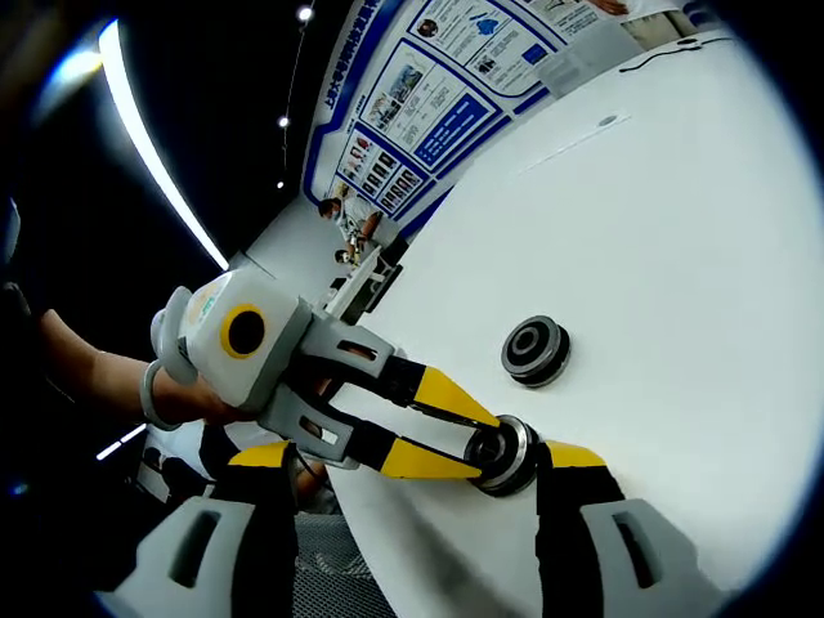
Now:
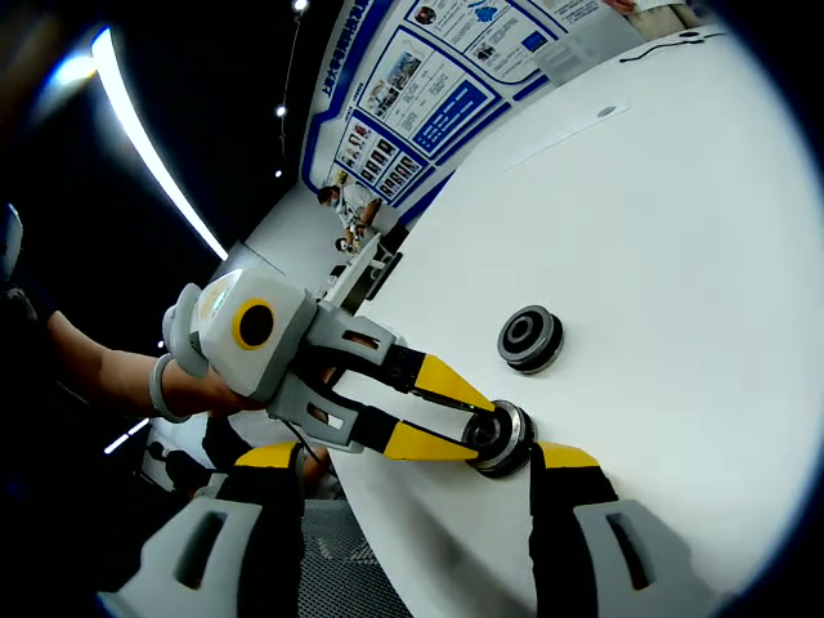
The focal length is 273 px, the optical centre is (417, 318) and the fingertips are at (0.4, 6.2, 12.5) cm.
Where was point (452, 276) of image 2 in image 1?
[453, 288]
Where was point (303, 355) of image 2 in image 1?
[296, 366]
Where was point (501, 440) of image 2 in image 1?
[506, 457]
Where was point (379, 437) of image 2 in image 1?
[375, 453]
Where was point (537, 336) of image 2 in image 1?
[543, 348]
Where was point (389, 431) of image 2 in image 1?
[387, 448]
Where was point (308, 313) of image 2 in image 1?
[302, 321]
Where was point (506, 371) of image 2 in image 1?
[510, 384]
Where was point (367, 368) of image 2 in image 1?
[364, 381]
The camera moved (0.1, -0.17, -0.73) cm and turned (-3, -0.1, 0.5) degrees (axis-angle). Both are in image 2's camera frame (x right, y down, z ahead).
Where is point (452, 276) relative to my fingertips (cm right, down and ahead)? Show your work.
Same point in image 1: (453, 288)
Lens distortion: small
Without the rotation = (453, 288) rotated by (3, 0.1, -0.5) degrees = (453, 273)
Shift in y = 273 − 276 = -3 px, too small to triangulate
Estimated depth ≈ 36.0 cm
Right of the camera = (x − centre x) × depth / focal length = (452 − 417) × 36.0 / 273 = 4.6 cm
Down from the camera = (y − centre y) × depth / focal length = (276 − 318) × 36.0 / 273 = -5.5 cm
Offset = (right, down, depth) − fingertips = (4.6, -5.5, 36.0) − (0.4, 6.2, 12.5) = (4.2, -11.7, 23.5) cm
Between the fingers? no
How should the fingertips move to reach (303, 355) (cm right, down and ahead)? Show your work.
Same point in image 1: (296, 366)
Lens distortion: small
Without the rotation = (296, 366) rotated by (3, 0.1, -0.5) degrees = (298, 352)
Shift in x = 298 − 303 = -5 px, too small to triangulate
Estimated depth ≈ 16.8 cm
Right of the camera ≈ -7.5 cm
Down from the camera ≈ 2.5 cm
Offset = (right, down, depth) − fingertips = (-7.5, 2.5, 16.8) − (0.4, 6.2, 12.5) = (-7.9, -3.7, 4.3) cm
Between the fingers? no
